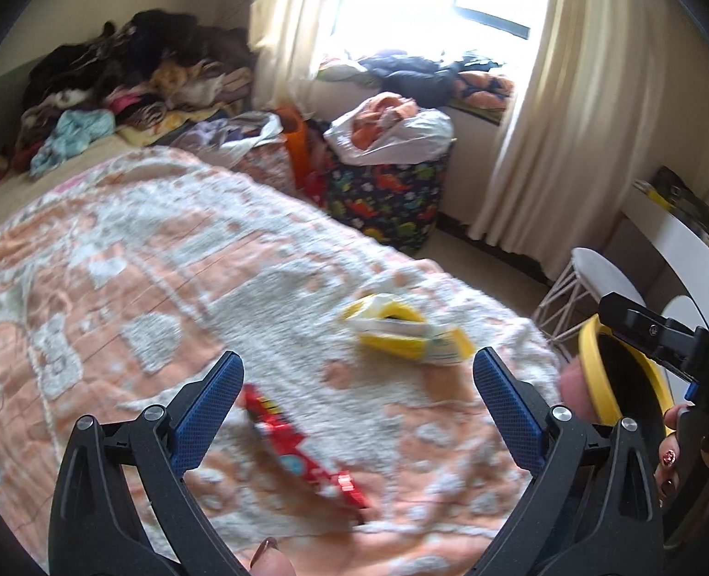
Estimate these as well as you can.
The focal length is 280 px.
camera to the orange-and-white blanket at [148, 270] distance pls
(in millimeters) about 221 mm
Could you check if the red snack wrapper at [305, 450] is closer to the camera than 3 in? nope
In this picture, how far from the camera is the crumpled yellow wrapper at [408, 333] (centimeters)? about 21.4 cm
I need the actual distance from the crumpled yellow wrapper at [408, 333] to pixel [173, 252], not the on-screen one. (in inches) about 9.5 in
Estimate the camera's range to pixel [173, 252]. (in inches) about 9.8 in
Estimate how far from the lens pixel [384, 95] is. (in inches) about 36.3 in
